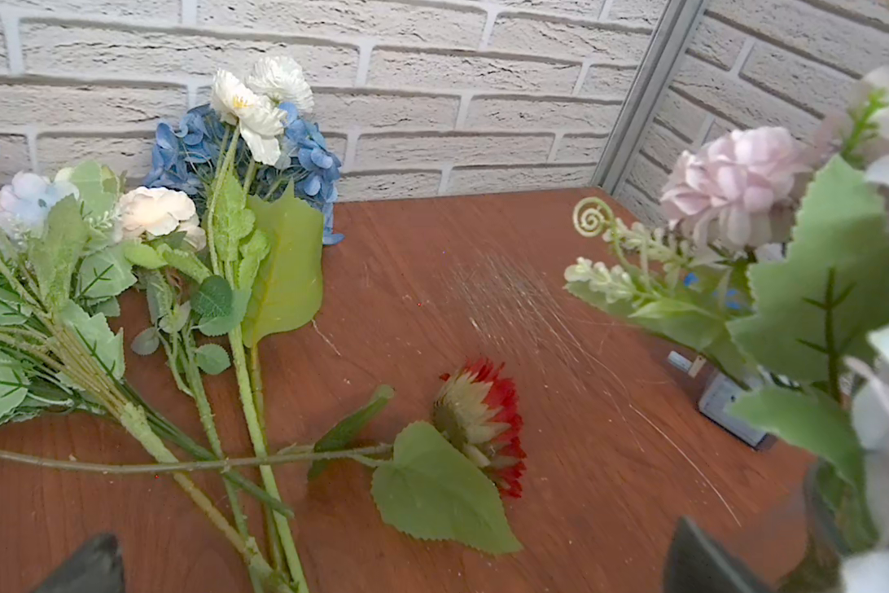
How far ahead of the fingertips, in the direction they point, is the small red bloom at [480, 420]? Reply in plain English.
Only counting the approach direction, the small red bloom at [480, 420] is forward of the fingertip plane by 19.8 cm.

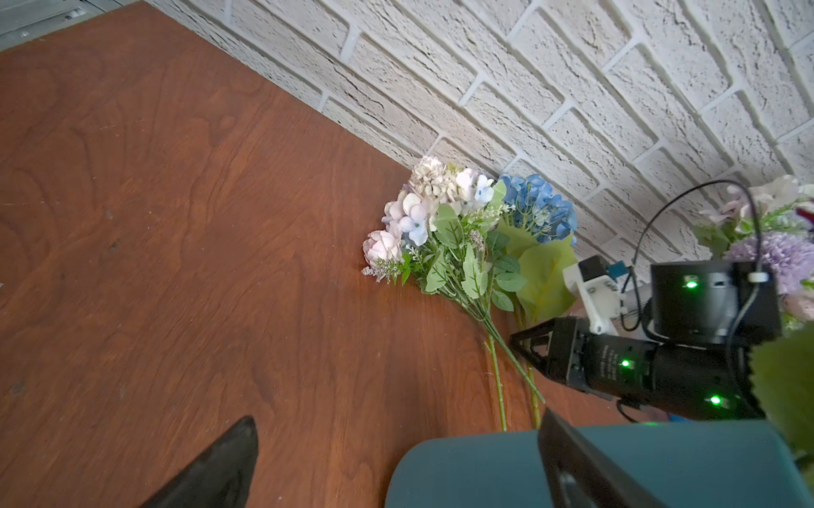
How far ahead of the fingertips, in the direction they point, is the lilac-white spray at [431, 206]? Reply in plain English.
Only counting the approach direction, the lilac-white spray at [431, 206] is forward of the fingertip plane by 24.1 cm.

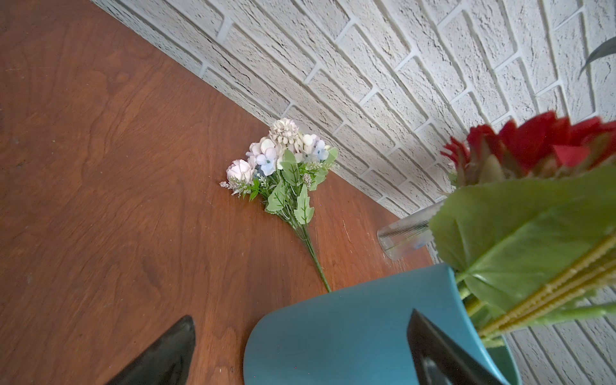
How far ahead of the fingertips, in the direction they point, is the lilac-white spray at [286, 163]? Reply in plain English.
Only counting the approach direction, the lilac-white spray at [286, 163] is forward of the fingertip plane by 26.6 cm.

